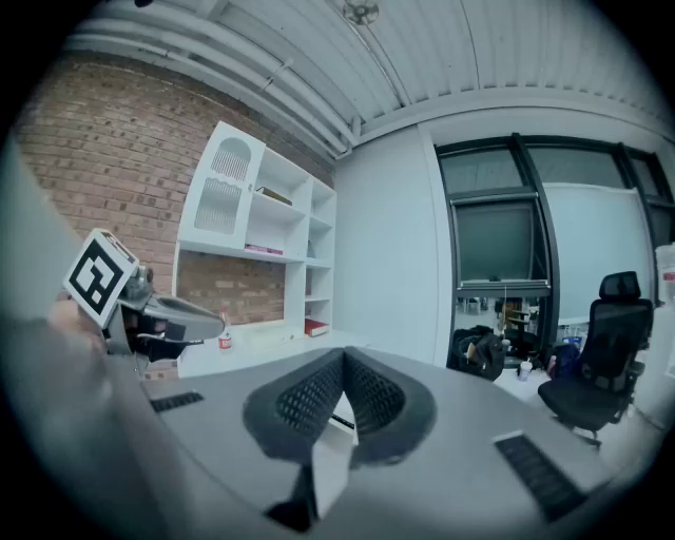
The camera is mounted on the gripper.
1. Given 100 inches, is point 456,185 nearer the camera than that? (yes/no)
Yes
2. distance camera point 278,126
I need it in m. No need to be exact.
1.17 meters or so.
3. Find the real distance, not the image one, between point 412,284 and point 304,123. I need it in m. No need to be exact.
Around 1.75 meters.
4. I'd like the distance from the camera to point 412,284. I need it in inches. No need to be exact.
I'd estimate 46 inches.
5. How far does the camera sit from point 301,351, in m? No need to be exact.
Maybe 0.78 meters.
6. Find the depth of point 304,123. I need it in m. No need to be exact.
The depth is 1.19 meters.
